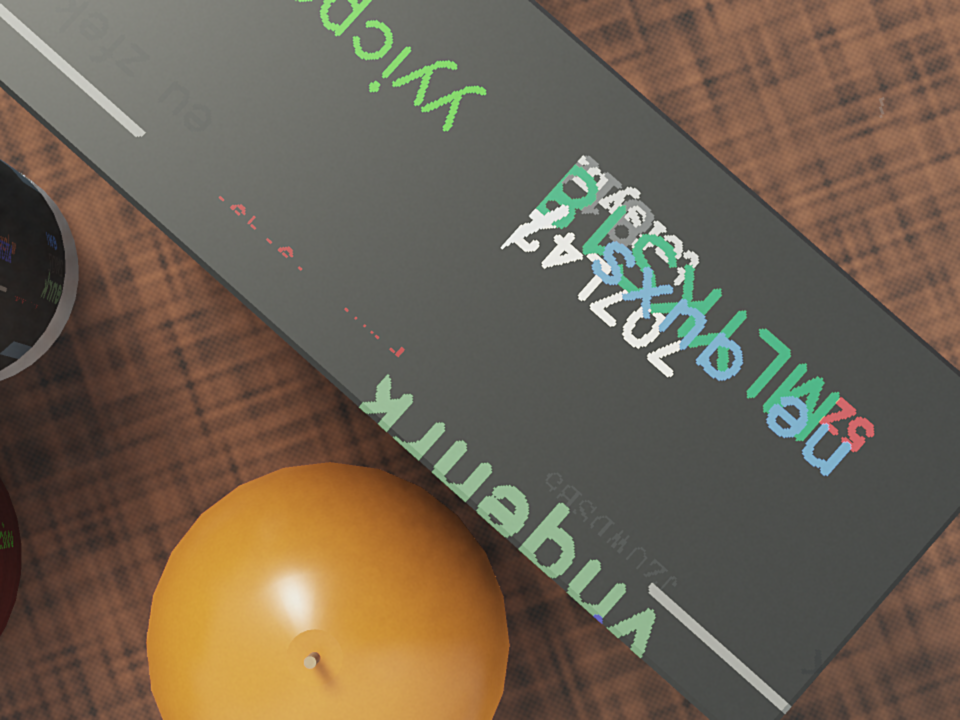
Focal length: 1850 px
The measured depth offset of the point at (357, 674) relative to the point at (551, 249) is 135 mm.
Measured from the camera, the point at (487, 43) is 252 mm away.
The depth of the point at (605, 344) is 249 mm.
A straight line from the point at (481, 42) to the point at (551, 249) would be 30 mm long.
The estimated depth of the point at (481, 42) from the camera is 252 mm.
